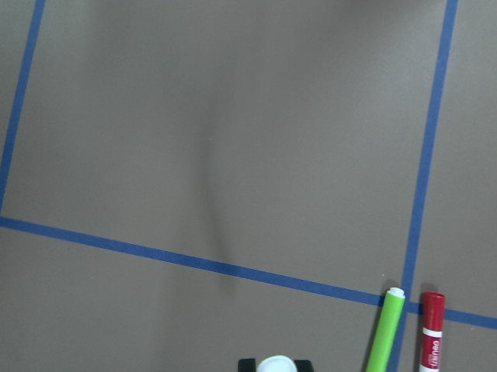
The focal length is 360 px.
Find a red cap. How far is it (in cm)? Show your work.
Position in the image: (433, 301)
Edges: (432, 330), (434, 292)
Apparent span = sqrt((434 - 432)**2 + (330 - 292)**2) = 38 px
True span ~ 3.3 cm
Depth = focal length * true span / apparent span = 360 * 3.3 / 38 = 31.3 cm
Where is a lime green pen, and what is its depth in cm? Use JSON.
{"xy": [396, 297], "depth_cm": 31.9}
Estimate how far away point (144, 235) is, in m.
0.35
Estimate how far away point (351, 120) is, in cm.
34.0
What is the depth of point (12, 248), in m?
0.35
